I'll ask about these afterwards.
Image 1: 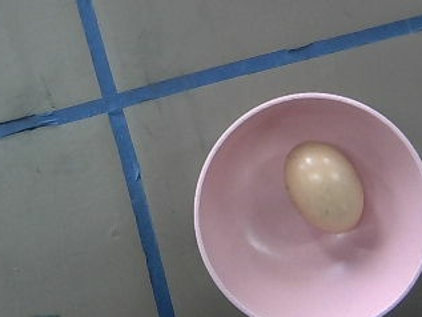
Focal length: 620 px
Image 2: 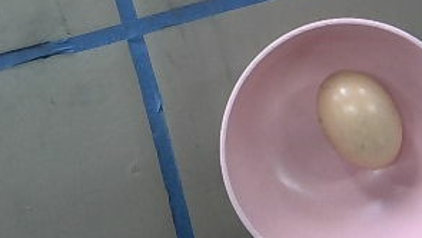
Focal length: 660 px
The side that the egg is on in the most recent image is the right.
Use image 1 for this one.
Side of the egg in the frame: right.
